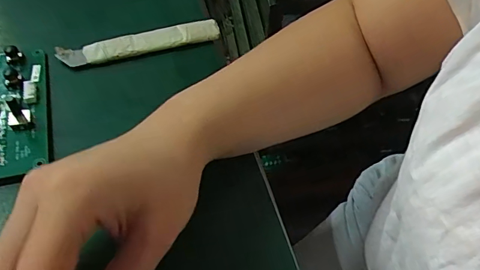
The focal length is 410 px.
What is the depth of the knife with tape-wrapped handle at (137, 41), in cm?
35.4
